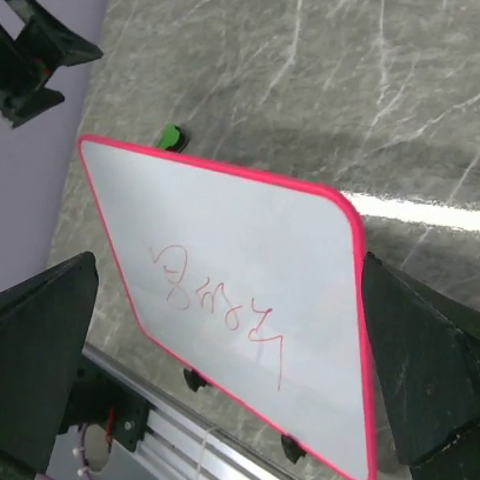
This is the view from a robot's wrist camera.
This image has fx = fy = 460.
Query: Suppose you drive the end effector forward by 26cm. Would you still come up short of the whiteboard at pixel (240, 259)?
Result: No.
